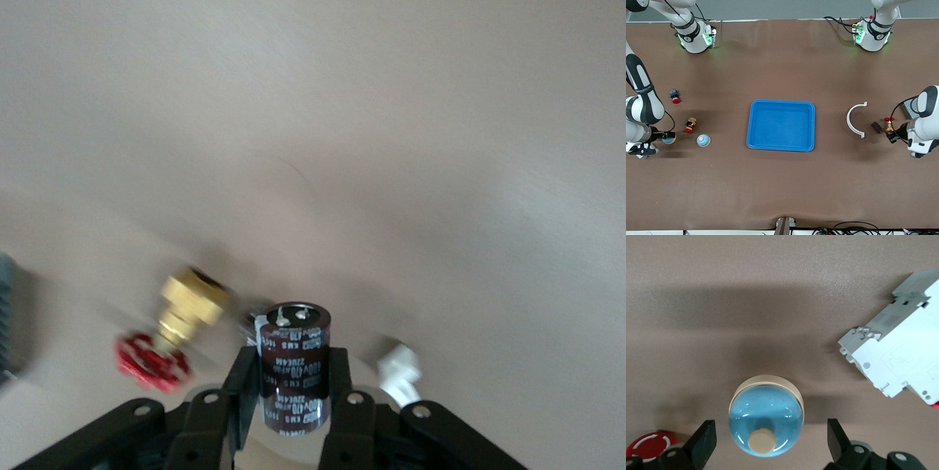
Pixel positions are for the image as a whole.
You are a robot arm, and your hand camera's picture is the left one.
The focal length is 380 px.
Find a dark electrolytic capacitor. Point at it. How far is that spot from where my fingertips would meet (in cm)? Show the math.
Where the fingertips would meet: pixel (292, 382), depth ≈ 16.4 cm
Dark electrolytic capacitor: pixel (293, 339), depth ≈ 14.0 cm
Forward = object depth - fingertip depth = 14.0 - 16.4 = -2.4 cm
Right of the fingertips ≈ 0.2 cm
Down from the fingertips ≈ -2.5 cm
Straight-line distance = √(forward² + right² + down²) = √((-2.4)² + 0.2² + (-2.5)²) = 3.5 cm
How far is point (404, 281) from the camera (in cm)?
25.1
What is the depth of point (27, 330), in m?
0.279
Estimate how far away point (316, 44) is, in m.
0.209
